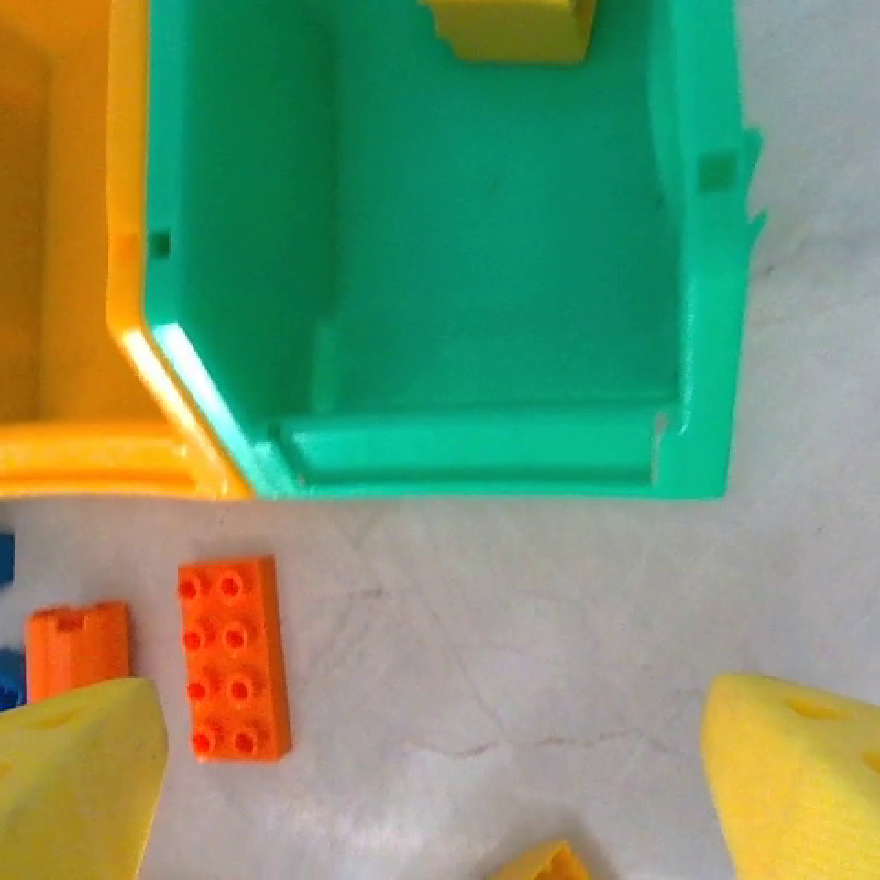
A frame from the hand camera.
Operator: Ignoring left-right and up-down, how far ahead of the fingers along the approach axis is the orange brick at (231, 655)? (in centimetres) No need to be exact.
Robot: Approx. 11 centimetres
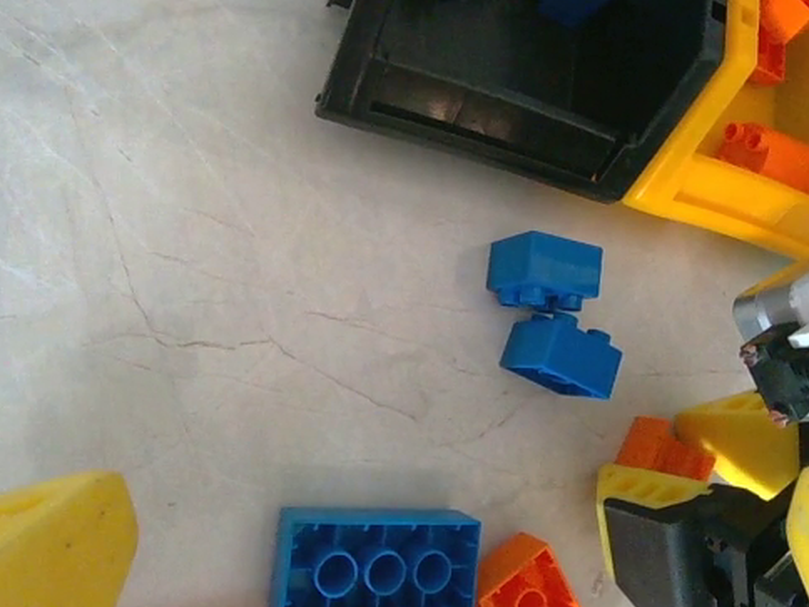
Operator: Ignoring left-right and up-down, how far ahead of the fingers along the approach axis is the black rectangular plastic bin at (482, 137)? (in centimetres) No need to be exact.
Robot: Approx. 16 centimetres
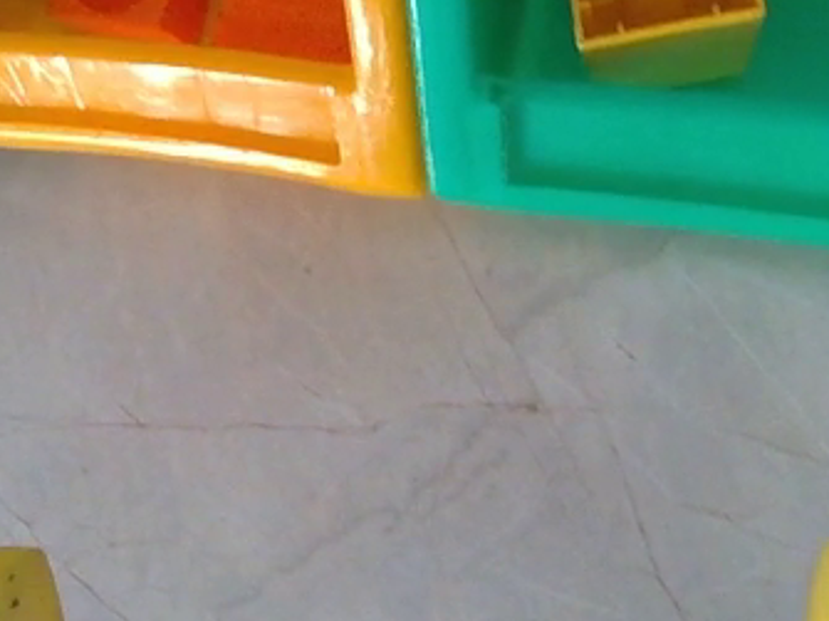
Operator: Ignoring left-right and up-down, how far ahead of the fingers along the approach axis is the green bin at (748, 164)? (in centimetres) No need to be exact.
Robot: Approx. 9 centimetres
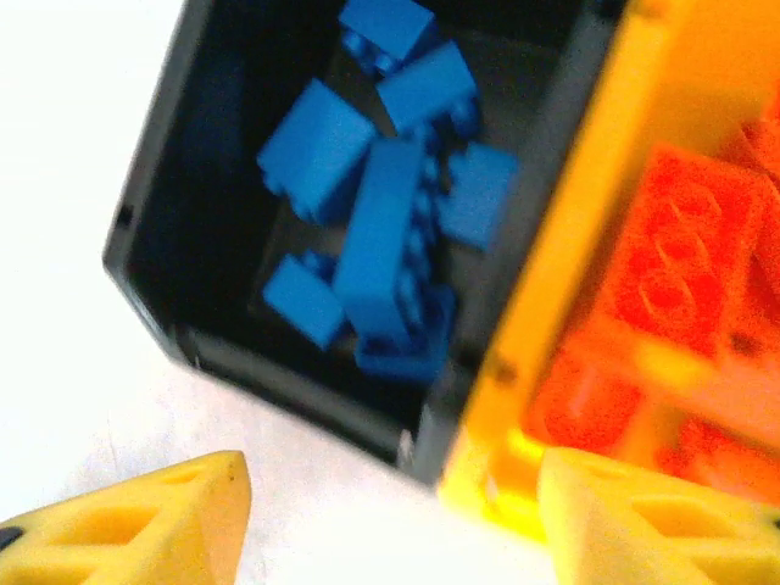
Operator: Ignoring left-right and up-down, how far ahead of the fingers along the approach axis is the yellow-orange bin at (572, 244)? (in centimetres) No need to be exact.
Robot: Approx. 4 centimetres
